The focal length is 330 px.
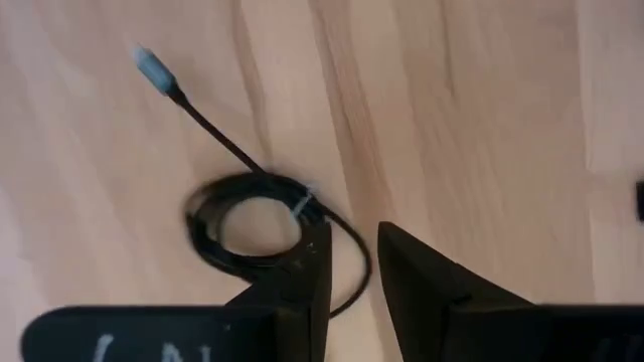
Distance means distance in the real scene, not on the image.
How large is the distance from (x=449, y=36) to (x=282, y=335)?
0.195 meters

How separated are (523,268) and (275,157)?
0.178m

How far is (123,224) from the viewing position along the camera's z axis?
228mm

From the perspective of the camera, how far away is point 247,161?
8.19 inches

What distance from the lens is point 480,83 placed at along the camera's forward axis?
0.190 metres

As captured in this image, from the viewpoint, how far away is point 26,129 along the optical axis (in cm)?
21.9

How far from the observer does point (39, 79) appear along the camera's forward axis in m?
0.211

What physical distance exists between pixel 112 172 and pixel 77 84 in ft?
0.196

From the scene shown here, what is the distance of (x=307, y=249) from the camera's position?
0.270 ft

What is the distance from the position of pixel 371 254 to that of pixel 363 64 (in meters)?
0.121

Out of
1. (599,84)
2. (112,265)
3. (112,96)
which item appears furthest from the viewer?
(112,265)

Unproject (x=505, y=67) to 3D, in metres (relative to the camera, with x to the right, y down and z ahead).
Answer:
(0.105, -0.067, 0.187)

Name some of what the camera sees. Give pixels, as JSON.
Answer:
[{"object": "black USB-C cable", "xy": [243, 226]}]

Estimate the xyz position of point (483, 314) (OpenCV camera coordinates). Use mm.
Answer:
(23, 19, 46)

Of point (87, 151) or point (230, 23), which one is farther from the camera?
point (87, 151)

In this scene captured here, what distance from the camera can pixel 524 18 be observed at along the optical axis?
181mm

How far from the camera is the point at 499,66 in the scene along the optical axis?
187 mm

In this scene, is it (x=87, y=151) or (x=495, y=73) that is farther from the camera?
(x=87, y=151)
